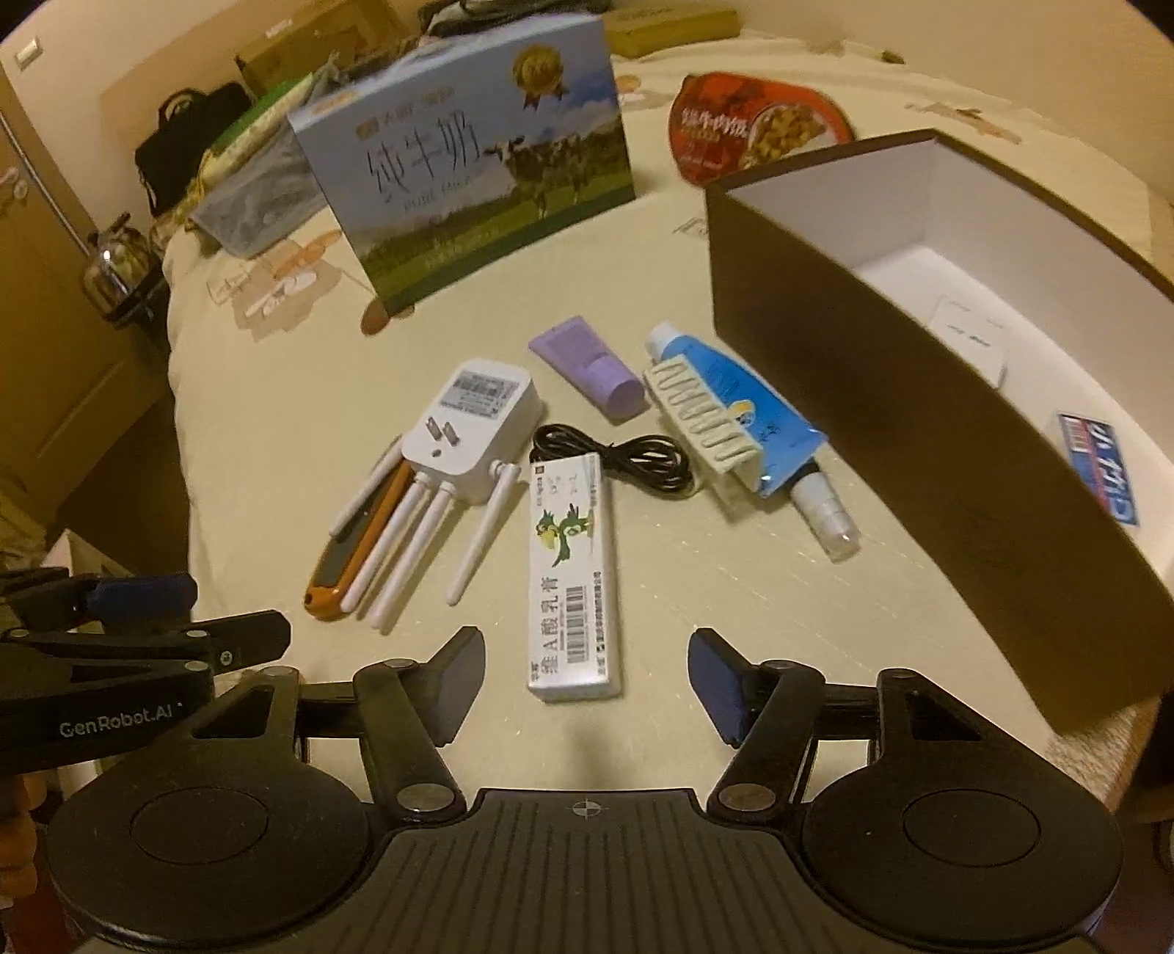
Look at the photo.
> To pass between the purple tube and the white card at pixel column 969, row 338 without going around either, which side of the purple tube should the fingers skim past, right or left?
right
> If a hand at the photo's centre retreats from the brown open box at pixel column 918, row 382, does it go left or right?
left
> Which direction, right or left, is a sideways-moving arm going if it passes over the comb-like clip before the white card at pixel column 969, row 338?
right
> Should the camera pan right to bring the brown open box at pixel column 918, row 382 to the centre of the shot?
yes
